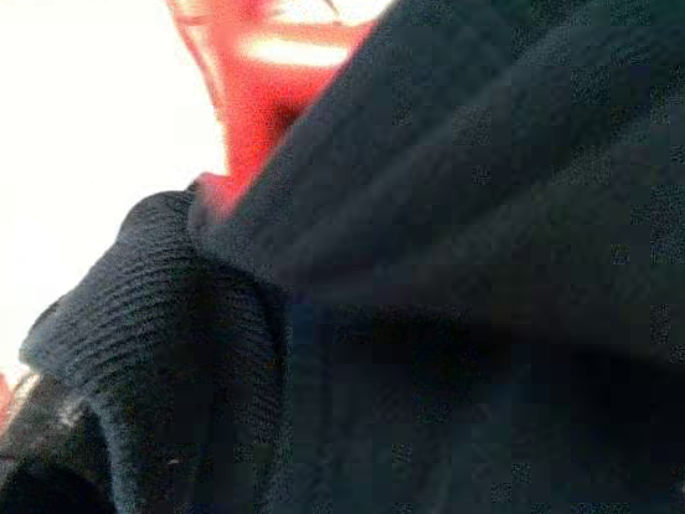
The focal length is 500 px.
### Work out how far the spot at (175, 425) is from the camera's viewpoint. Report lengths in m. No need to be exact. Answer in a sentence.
It's roughly 0.06 m from the lens.

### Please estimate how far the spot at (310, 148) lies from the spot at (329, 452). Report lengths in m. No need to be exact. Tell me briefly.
Roughly 0.05 m in a straight line.

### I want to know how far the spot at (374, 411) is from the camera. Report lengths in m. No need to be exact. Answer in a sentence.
It's 0.08 m away.

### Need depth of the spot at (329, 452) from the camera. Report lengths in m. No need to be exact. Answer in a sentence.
It's 0.08 m away.

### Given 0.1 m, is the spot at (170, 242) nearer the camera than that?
Yes

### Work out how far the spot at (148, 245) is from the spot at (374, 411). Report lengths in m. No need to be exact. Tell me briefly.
Estimated: 0.04 m.

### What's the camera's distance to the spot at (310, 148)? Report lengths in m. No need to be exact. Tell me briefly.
0.06 m, roughly.

